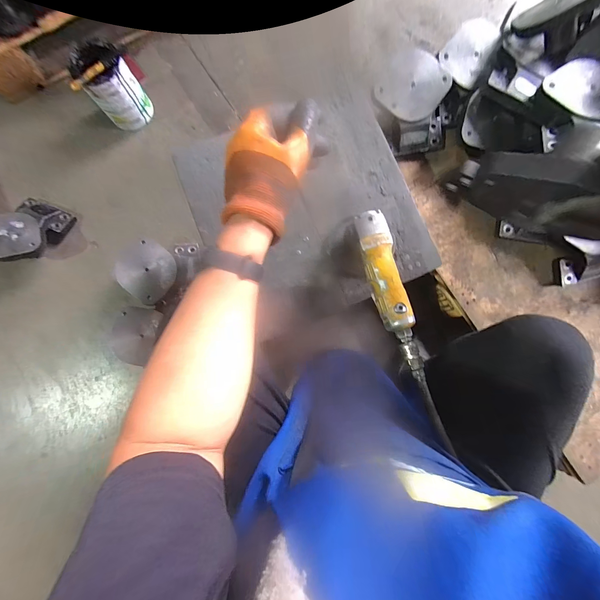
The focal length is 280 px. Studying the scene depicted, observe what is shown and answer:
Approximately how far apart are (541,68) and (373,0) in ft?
2.002

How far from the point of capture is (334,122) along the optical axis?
488mm

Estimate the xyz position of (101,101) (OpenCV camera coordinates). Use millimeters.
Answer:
(-518, -517, 717)

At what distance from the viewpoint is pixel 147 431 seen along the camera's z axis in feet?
0.687

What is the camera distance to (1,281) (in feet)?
2.529

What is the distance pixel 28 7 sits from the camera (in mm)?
681

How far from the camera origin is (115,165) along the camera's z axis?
805 mm

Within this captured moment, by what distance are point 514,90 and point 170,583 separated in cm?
84.9

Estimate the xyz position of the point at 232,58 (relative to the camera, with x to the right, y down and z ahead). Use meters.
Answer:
(-0.207, -0.740, 0.845)

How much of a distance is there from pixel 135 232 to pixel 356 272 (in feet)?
2.387

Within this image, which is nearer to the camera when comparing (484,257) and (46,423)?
(484,257)

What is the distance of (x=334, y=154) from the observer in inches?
18.66

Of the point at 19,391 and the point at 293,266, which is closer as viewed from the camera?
the point at 293,266

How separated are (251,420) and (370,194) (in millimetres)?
392

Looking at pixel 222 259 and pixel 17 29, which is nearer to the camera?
pixel 222 259

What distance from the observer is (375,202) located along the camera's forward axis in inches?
18.33

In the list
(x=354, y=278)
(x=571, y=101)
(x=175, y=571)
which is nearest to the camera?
(x=175, y=571)

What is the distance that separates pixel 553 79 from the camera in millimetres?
519

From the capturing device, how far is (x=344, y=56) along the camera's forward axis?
81.1 centimetres

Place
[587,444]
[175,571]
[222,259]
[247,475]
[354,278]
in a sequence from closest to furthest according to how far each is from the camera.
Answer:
1. [175,571]
2. [222,259]
3. [247,475]
4. [354,278]
5. [587,444]

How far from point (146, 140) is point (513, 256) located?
1036 mm

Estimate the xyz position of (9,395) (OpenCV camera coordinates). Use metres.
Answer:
(-0.762, 0.252, 0.725)

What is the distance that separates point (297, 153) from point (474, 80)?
2.147 feet
